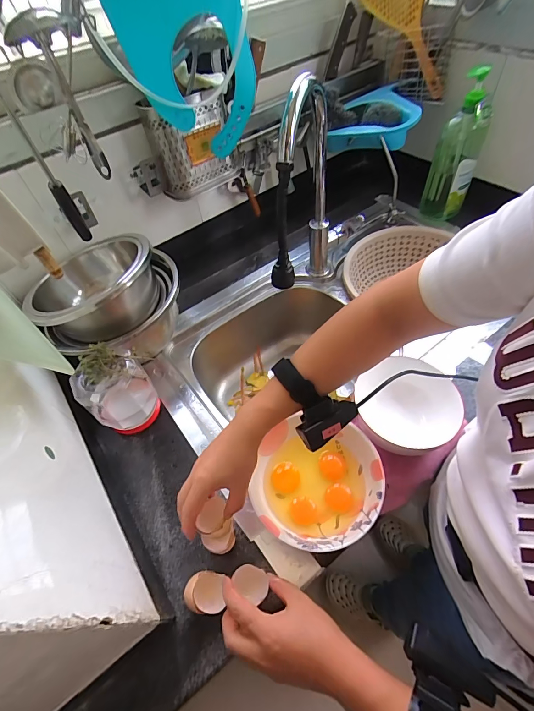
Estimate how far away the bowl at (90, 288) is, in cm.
62.2
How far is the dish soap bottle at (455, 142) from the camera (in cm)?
77.0
